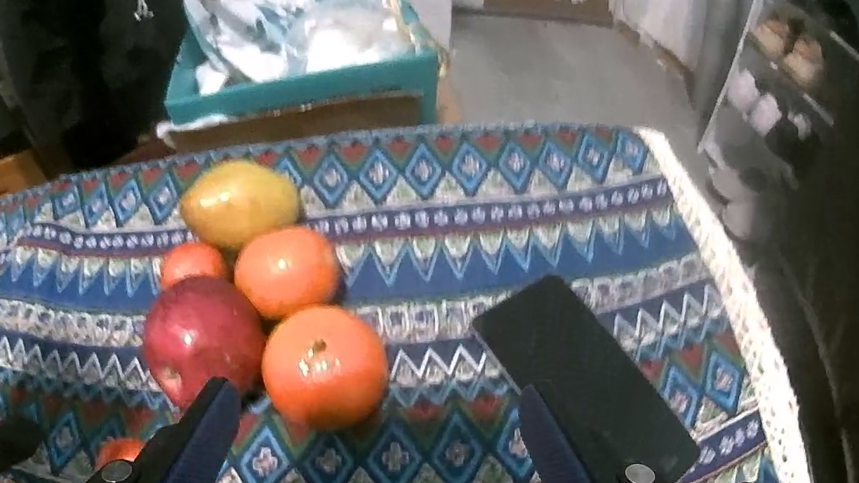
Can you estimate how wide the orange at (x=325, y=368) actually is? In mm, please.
64 mm, roughly.
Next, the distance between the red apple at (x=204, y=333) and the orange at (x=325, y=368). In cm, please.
Around 6.3 cm, point to point.
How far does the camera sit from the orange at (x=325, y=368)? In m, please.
0.204 m from the camera.
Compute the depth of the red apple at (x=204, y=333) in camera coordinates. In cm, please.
20.3 cm.
